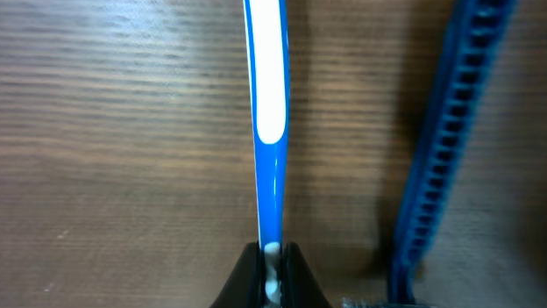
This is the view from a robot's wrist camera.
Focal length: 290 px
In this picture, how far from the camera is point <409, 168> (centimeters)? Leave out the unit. 9.6
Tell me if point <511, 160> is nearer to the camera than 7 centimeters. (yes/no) No
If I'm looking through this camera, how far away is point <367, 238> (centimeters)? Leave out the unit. 10.7
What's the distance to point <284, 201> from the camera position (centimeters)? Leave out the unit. 10.3
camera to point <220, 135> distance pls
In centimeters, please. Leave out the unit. 9.6
